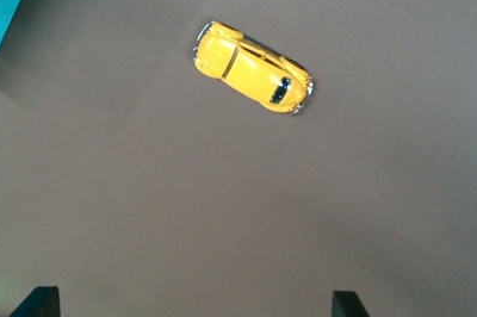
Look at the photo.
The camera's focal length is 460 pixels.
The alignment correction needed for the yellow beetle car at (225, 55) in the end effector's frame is 10 mm to the right and 116 mm up.
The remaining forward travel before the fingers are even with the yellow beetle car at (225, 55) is 252 mm.
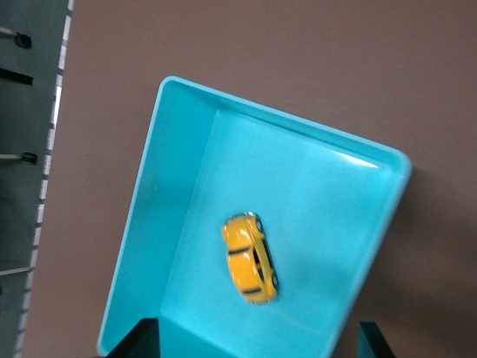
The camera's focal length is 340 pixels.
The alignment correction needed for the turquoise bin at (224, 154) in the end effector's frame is 60 mm to the left and 112 mm up.
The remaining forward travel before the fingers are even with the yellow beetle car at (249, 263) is 218 mm.
